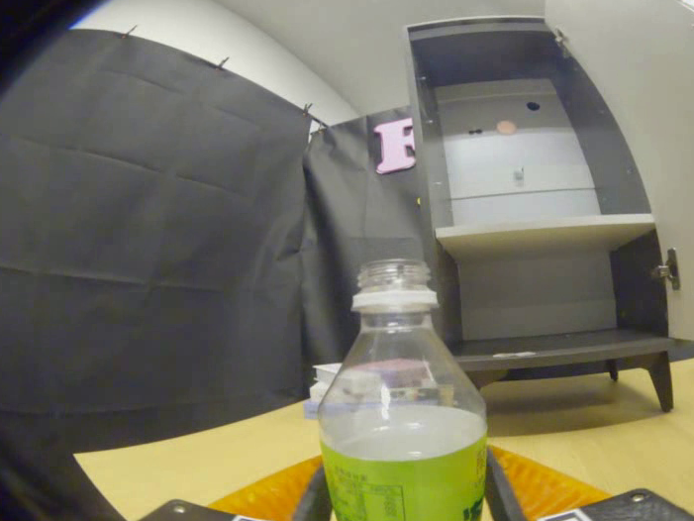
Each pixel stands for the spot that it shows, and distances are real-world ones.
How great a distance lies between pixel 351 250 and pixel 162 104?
1.075 m

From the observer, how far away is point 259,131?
54.47 inches

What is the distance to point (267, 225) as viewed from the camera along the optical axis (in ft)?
4.309

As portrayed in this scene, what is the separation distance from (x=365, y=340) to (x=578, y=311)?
72.1 cm

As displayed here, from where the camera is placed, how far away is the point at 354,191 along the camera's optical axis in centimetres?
143.2

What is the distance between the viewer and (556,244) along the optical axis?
1.680 ft

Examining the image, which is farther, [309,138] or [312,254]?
[309,138]

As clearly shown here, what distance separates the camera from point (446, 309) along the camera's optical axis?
521mm

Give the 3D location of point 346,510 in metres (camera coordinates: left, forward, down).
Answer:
(0.006, 0.086, 0.108)

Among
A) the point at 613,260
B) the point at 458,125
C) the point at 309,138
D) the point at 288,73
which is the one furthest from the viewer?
the point at 288,73

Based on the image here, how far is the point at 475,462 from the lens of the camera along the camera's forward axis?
3.46 inches

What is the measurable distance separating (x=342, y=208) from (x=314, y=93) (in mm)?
1809

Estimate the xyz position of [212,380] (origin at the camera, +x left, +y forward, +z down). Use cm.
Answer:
(48.3, 95.5, 45.2)

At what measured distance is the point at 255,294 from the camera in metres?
1.184

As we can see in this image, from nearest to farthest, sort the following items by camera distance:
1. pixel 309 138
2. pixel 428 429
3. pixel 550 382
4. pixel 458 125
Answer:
pixel 428 429, pixel 550 382, pixel 458 125, pixel 309 138

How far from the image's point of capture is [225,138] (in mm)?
1207

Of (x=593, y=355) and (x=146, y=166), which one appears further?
(x=146, y=166)

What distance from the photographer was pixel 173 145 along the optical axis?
0.997 m

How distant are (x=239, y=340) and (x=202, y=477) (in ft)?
2.507

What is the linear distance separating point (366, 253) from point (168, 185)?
2.715ft

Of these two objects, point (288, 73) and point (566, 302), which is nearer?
point (566, 302)

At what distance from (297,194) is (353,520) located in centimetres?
149.9

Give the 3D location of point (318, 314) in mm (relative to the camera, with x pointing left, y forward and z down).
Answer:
(120, 1264, 246)
